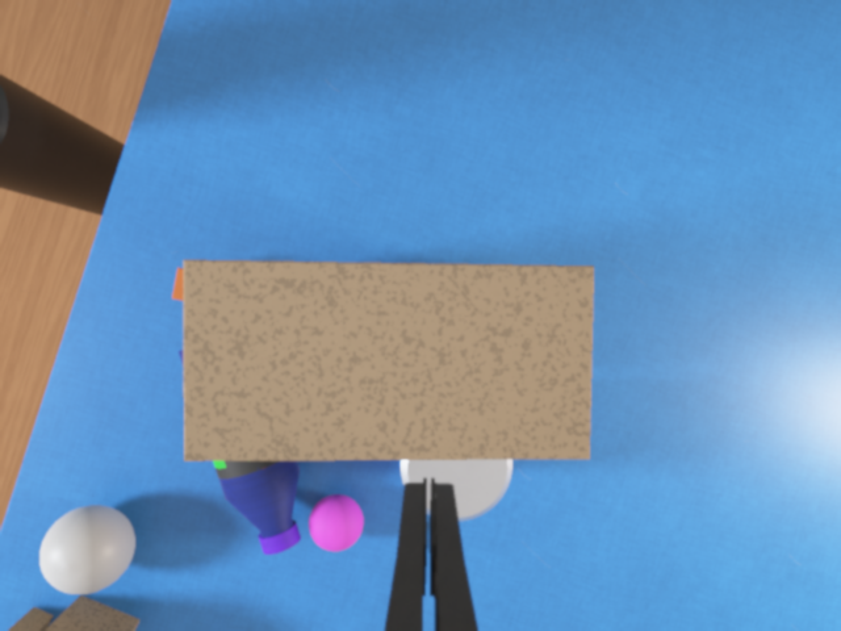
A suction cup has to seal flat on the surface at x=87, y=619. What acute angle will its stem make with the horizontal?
Approximately 0°

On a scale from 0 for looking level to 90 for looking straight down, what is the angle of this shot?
Approximately 86°

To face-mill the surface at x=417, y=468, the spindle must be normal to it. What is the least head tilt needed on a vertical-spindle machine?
Approximately 0°

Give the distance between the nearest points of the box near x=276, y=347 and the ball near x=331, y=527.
Approximately 9 cm

